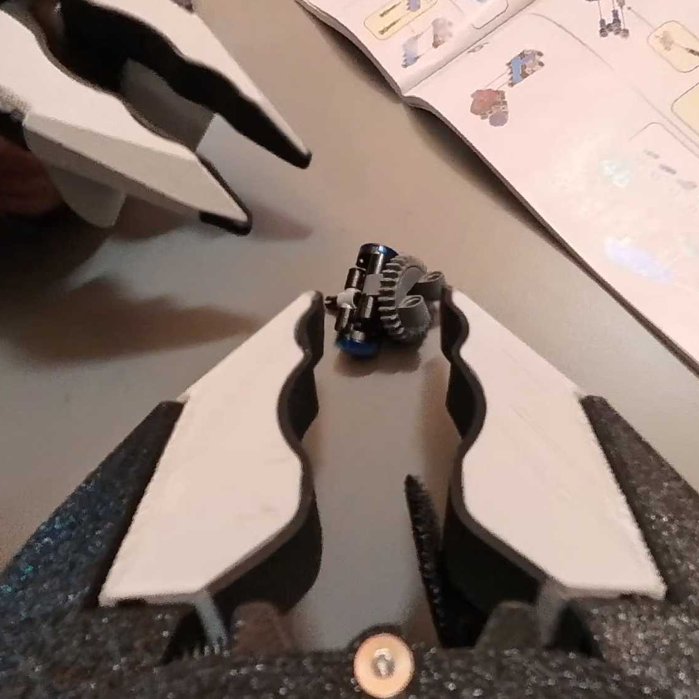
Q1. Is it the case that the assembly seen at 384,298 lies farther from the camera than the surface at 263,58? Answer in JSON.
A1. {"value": false}

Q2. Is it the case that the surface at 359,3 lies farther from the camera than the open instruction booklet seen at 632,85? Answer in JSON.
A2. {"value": true}

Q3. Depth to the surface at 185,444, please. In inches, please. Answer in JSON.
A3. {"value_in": 3.4}

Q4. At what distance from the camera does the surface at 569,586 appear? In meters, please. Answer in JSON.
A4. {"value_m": 0.061}

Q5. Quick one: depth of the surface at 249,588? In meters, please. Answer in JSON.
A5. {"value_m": 0.068}

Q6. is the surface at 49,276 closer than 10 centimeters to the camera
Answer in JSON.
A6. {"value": false}

